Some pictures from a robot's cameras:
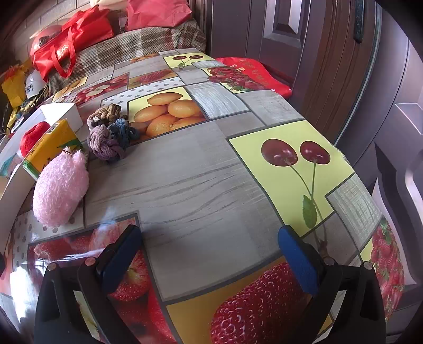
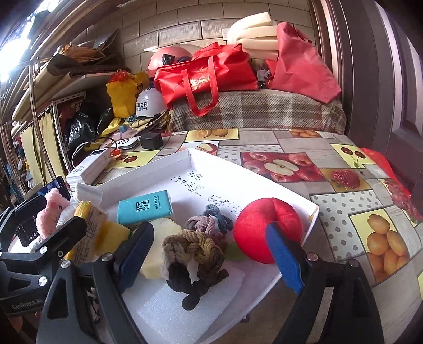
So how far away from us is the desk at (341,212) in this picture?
180 mm or so.
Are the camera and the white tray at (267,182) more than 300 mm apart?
nope
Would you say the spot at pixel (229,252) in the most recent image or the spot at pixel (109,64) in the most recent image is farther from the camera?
It would be the spot at pixel (109,64) in the most recent image.
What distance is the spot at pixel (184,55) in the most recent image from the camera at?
It's about 600 mm away.
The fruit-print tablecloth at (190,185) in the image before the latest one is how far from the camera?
134 mm from the camera.
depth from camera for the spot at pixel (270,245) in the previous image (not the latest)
It's roughly 104 mm from the lens.
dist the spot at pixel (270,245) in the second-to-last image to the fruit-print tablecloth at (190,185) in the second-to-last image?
It comes to 78 mm.
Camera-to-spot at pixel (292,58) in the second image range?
Roughly 414 mm from the viewpoint.
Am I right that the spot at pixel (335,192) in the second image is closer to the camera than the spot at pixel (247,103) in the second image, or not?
yep
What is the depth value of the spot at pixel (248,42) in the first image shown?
521 mm from the camera.
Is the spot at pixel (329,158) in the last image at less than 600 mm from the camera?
yep
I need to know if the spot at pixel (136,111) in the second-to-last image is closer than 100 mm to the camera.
nope
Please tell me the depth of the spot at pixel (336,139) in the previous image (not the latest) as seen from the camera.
Its depth is about 252 mm.
